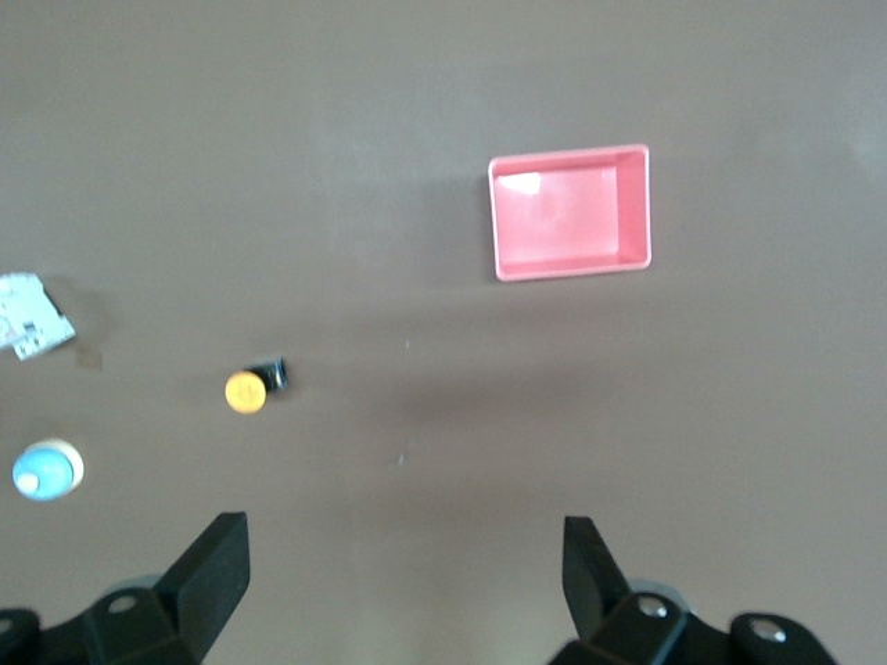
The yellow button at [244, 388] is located 392 mm from the end effector's fingertips.
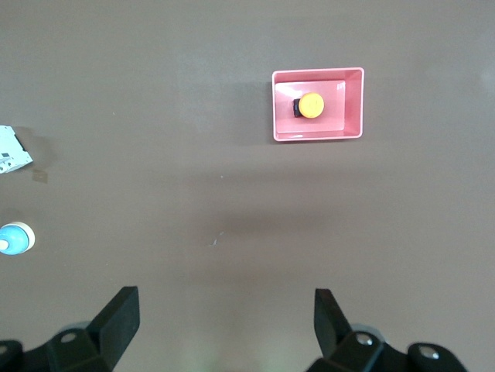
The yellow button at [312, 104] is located 370 mm from the end effector's fingertips.
